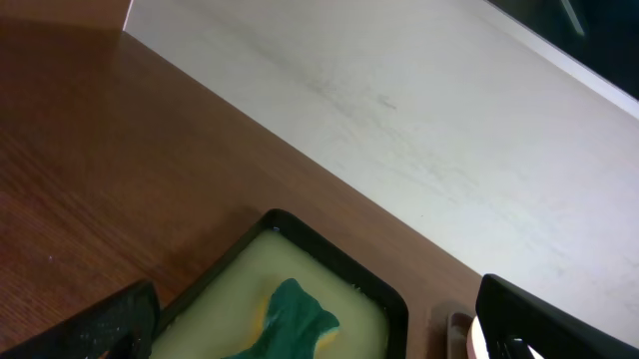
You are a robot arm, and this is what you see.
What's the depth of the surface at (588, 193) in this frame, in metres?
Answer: 0.554
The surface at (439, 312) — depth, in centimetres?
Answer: 46.3
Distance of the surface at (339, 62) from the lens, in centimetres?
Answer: 59.0
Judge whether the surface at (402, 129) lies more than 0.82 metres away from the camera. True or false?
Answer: false
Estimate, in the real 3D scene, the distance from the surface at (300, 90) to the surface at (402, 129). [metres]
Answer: 0.209
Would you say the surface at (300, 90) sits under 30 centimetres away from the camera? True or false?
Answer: false
